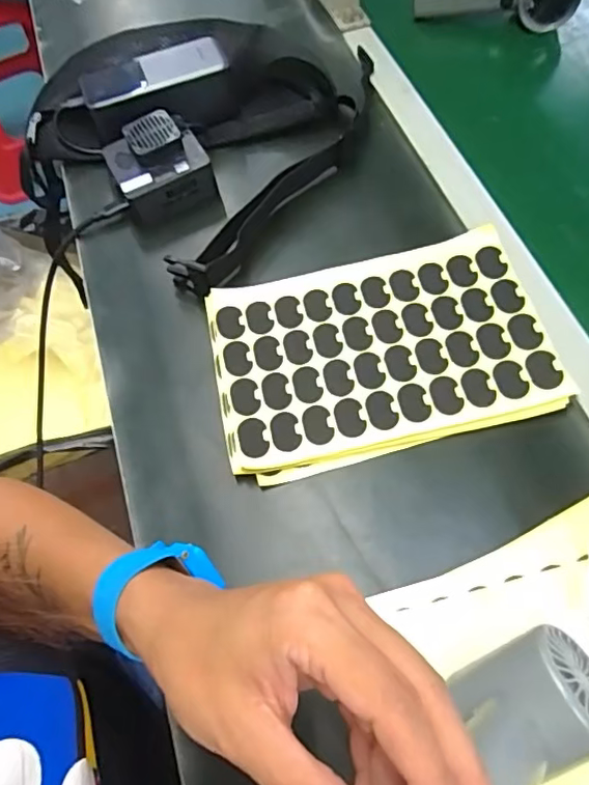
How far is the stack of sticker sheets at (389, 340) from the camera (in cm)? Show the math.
Opposite edges: (217, 396), (538, 315)
Physical size: about 23.4 cm
Size in the image = sqrt((538 - 217)^2 + (396 - 315)^2) = 331 px
Focal length: about 580 px
Depth = focal length * physical size / size in the image = 580 * 23.4 / 331 = 41.0 cm
